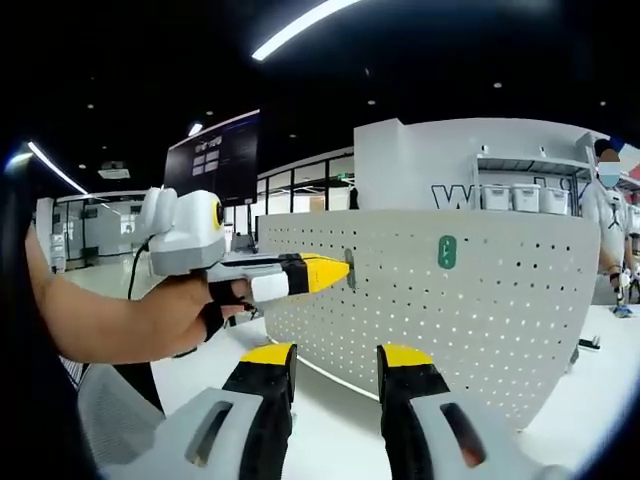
How far is the surface at <367, 127> from the surface at <345, 75>?
3.4 feet
How far is the surface at <402, 234> from the surface at <416, 207>?
8.7 feet
How far is the surface at <223, 309> from the surface at <464, 216>?
1.0 feet
1 foot: is the surface at <223, 309> farther than that from the camera? Reply YES or NO.
NO
